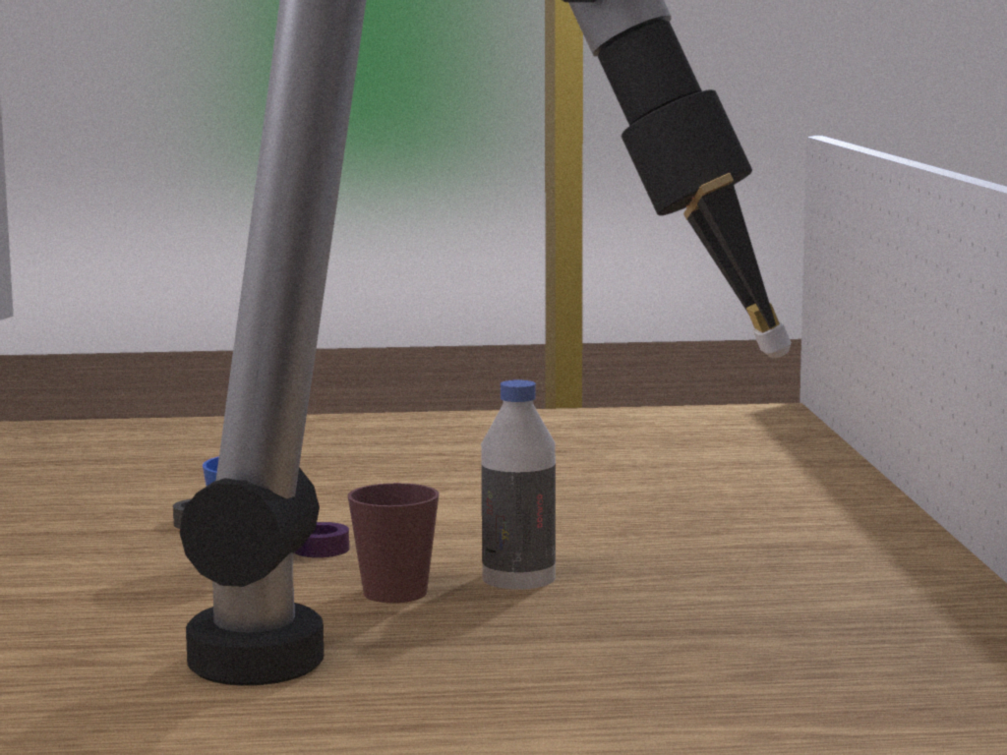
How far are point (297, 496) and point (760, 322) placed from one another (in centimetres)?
37.3

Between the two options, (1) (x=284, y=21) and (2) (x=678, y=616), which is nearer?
(1) (x=284, y=21)

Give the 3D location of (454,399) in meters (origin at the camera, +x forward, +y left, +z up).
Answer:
(5.441, 0.143, -0.065)

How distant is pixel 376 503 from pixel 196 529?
264 mm

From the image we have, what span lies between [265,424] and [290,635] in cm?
16.0

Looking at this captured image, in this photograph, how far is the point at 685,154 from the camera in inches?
48.73

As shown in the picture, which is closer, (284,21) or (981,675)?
(284,21)

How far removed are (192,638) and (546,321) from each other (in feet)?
5.957

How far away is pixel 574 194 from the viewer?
2.953 m

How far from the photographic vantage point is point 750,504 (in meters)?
1.842

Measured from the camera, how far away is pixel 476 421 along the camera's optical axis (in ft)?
7.287

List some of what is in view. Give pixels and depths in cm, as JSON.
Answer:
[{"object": "cup", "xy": [393, 539], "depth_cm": 152.6}]

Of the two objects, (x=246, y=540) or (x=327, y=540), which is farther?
(x=327, y=540)

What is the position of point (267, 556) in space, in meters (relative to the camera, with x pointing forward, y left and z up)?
(1.339, 0.171, -0.130)

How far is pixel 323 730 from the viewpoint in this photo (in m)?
1.273

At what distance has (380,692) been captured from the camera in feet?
4.407

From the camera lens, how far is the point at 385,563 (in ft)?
5.031

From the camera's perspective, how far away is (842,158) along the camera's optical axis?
2096mm
